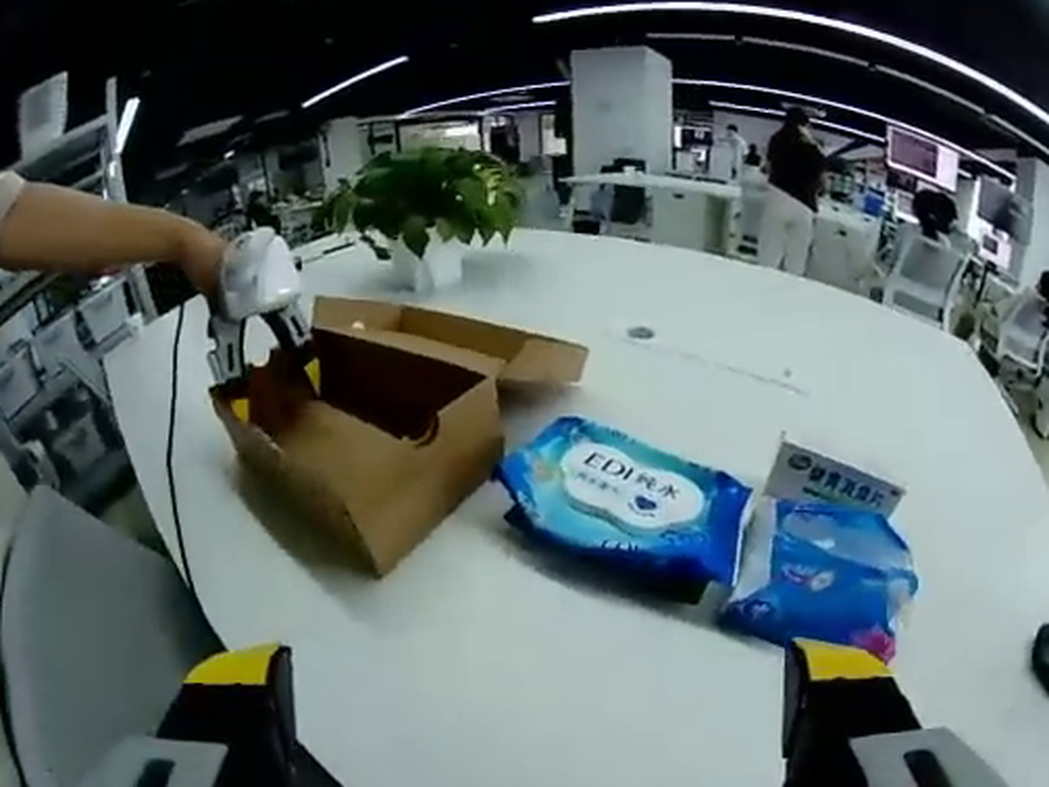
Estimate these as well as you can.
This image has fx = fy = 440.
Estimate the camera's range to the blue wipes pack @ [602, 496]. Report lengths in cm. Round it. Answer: 30cm.
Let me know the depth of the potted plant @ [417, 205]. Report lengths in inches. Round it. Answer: 25in.
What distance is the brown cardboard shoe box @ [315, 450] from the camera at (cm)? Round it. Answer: 41cm.
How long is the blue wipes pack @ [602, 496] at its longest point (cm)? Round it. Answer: 17cm.
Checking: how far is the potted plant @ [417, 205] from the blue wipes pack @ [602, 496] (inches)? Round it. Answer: 25in.
